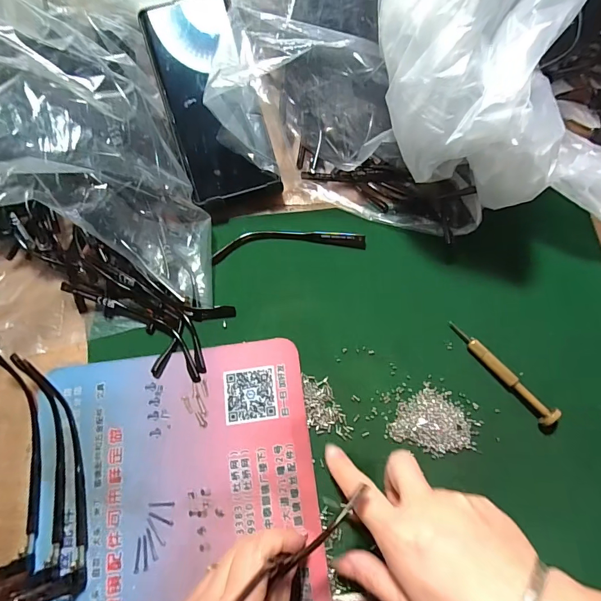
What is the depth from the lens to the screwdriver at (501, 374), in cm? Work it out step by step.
Edge pixels: (448, 323), (560, 419)
True size across the line of sight ~ 10.9 cm
Size in pixels = sqrt((560 - 448)**2 + (419 - 323)**2) = 148 px
Focal length ~ 390 px
Depth = focal length * true size / size in pixels = 390 * 10.9 / 148 = 28.7 cm
